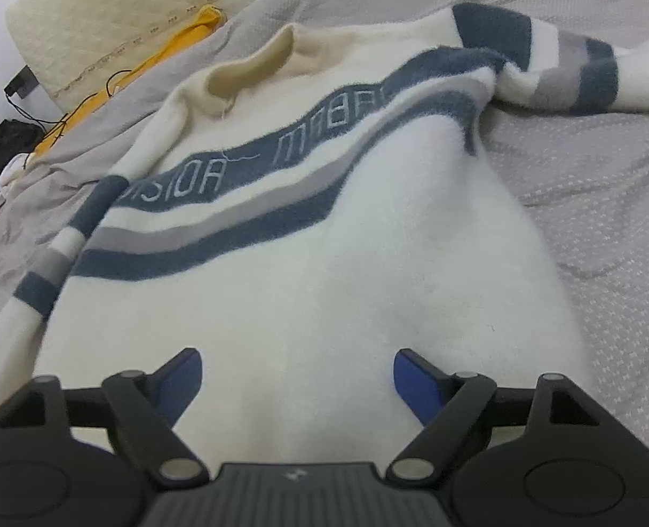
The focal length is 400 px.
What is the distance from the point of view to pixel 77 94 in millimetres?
917

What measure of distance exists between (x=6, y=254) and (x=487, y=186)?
806mm

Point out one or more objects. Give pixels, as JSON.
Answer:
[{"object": "sweater", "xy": [345, 262]}]

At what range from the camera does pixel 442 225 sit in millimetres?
188

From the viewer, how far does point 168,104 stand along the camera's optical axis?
0.496 metres

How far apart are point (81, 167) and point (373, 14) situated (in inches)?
22.59

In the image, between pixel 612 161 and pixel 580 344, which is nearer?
pixel 580 344

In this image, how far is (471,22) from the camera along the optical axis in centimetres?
34.5

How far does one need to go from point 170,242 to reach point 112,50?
34.07 inches

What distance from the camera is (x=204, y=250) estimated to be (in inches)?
11.99

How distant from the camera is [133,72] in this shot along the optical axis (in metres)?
0.820

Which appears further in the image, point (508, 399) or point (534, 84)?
point (534, 84)

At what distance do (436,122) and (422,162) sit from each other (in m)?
0.032

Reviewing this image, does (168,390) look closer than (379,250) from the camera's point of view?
Yes

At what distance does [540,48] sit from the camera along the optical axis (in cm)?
30.4

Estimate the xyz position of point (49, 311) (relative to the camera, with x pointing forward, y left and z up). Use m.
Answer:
(0.339, 0.286, -0.051)

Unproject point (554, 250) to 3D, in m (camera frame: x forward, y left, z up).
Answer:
(0.200, -0.133, 0.007)

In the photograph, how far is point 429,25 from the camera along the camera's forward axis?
38.4 cm
